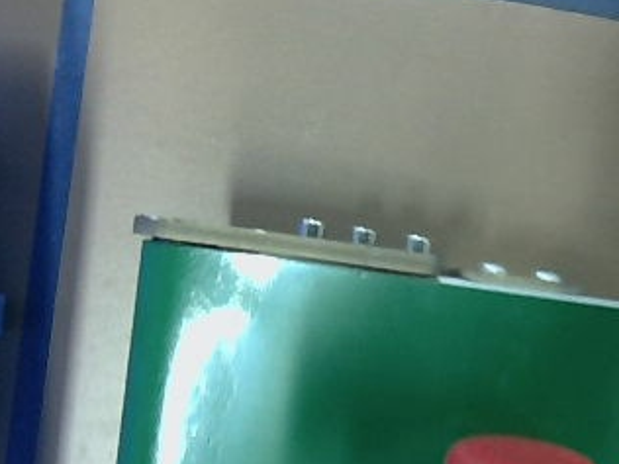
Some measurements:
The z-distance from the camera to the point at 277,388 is 0.241 metres.
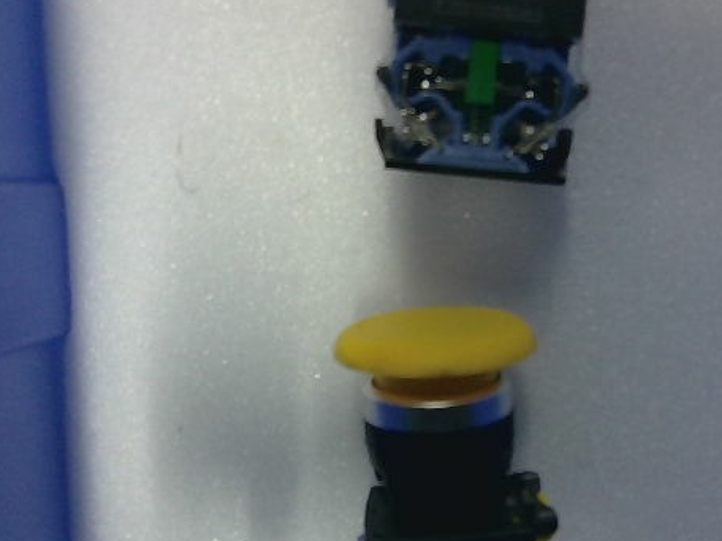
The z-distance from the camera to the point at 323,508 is 0.166 metres.
